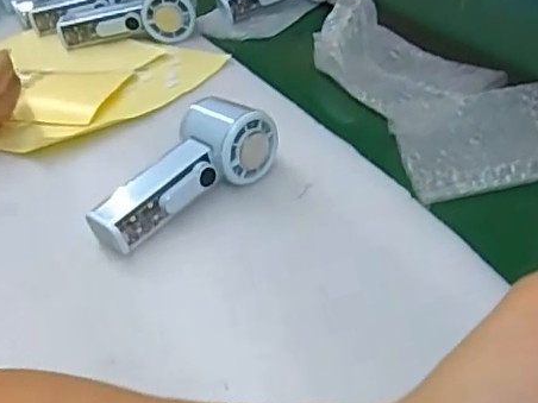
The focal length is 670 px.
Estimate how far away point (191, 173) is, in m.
0.482
